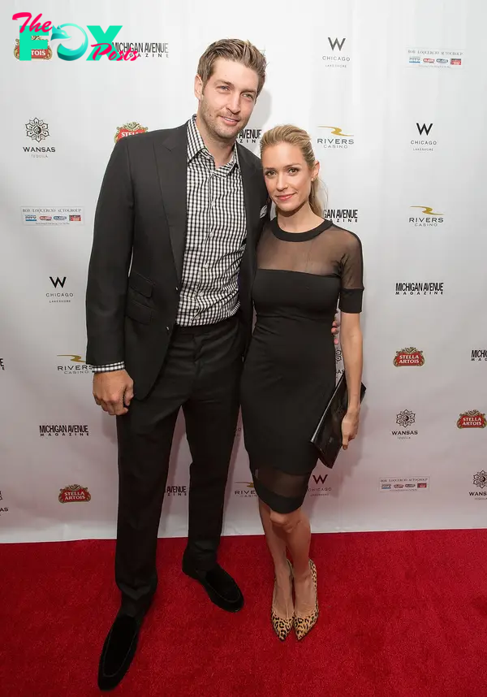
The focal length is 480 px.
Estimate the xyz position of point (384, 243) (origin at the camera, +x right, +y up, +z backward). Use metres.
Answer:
(0.76, 0.57, -2.59)

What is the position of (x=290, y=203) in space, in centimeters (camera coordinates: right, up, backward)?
(18, 56, -183)

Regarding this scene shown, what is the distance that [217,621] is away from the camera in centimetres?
225

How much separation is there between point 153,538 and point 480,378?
2061mm

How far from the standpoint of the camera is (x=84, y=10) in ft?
7.28

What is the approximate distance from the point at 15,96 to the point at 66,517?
233 centimetres

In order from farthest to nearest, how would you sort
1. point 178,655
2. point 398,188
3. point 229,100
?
point 398,188
point 178,655
point 229,100

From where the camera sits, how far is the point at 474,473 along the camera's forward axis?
3023 mm

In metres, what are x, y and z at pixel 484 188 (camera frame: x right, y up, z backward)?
(1.29, 0.86, -2.56)

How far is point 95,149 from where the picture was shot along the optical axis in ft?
7.76

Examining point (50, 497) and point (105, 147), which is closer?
point (105, 147)

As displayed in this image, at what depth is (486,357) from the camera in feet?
9.22

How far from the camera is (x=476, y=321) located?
2.75 meters

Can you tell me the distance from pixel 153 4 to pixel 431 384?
2.45m

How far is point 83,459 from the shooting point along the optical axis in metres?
2.84

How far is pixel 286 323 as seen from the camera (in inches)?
74.5

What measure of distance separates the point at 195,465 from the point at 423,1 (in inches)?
98.3

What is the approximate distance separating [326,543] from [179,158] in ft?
7.44

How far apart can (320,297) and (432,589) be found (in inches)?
67.4

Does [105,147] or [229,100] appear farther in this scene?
[105,147]

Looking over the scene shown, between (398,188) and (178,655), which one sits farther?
(398,188)

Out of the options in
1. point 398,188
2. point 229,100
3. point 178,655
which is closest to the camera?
point 229,100

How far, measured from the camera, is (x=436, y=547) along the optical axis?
282cm
